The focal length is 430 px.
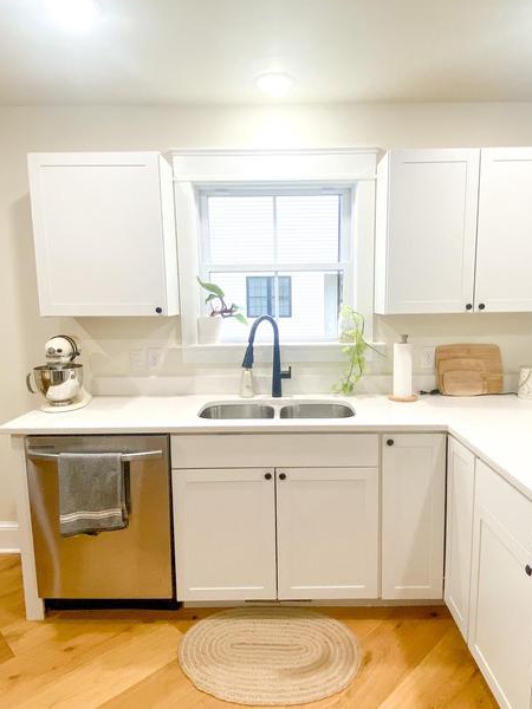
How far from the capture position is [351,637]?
1754 millimetres

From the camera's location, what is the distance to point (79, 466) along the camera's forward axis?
1.77m

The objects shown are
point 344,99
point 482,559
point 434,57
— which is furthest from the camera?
point 344,99

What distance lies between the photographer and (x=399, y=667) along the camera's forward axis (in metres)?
1.60

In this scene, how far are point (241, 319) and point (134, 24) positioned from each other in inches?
49.3

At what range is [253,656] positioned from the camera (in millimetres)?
1668

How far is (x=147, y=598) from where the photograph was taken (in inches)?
74.8

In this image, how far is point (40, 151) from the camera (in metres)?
2.27

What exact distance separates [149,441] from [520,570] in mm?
1377

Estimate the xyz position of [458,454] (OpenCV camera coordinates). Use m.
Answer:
(0.75, 0.39, 1.66)

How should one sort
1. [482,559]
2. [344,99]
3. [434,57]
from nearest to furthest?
[482,559] → [434,57] → [344,99]

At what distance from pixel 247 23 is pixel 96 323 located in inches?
60.5

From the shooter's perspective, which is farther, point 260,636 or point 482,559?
point 260,636

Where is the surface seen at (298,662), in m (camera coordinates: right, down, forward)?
(0.13, 1.18, 1.63)

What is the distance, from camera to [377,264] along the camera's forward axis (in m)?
2.20

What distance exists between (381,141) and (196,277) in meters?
1.18

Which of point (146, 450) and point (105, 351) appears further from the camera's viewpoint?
point (105, 351)

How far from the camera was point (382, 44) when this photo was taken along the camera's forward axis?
168 centimetres

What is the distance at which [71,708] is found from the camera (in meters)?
1.50

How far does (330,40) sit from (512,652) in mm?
2172

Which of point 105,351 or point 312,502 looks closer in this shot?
point 312,502

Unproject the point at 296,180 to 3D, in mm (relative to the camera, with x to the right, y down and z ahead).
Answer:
(157, -888, 2212)

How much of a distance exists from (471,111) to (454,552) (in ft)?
6.92
